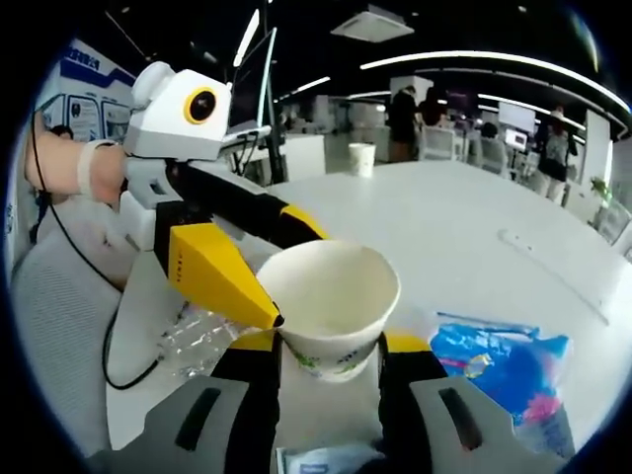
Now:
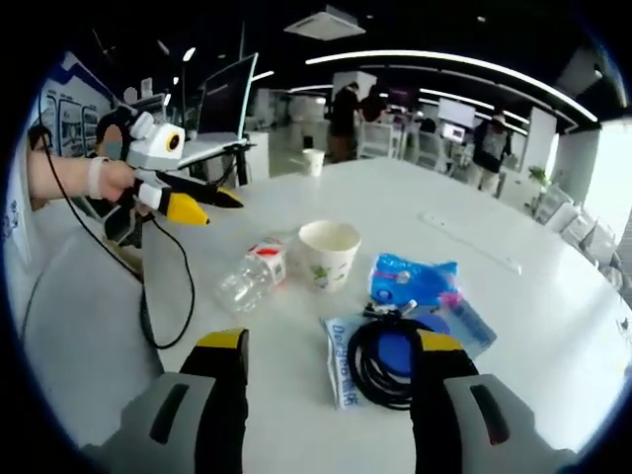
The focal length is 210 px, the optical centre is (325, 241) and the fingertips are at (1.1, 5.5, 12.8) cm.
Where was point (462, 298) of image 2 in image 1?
[560, 407]
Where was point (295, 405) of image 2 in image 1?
out of view
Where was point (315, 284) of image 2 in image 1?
[303, 370]
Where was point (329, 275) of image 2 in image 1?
[319, 367]
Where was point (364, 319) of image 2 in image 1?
[374, 456]
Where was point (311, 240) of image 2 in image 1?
[295, 285]
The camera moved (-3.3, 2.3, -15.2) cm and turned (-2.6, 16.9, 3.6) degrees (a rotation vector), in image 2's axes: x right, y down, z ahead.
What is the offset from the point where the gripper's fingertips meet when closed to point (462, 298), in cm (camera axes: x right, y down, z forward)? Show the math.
In image 1: (560, 407)
Lens distortion: too large to triangulate
Depth by eye ≈ 24.1 cm
Right of the camera ≈ 19.2 cm
Down from the camera ≈ 8.1 cm
From the fingertips = (right, down, depth) - fingertips = (19.2, 8.1, 24.1) - (1.1, 5.5, 12.8) = (18.1, 2.6, 11.3) cm
If I closed now, would that point be between the fingertips? no
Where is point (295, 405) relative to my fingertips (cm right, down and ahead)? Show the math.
In image 1: out of view, so can't triangulate
Depth by eye ≈ 15.3 cm
Right of the camera ≈ -2.9 cm
Down from the camera ≈ 15.7 cm
From the fingertips = (right, down, depth) - fingertips = (-2.9, 15.7, 15.3) - (1.1, 5.5, 12.8) = (-4.0, 10.2, 2.5) cm
If I closed now, would that point be between the fingertips? no
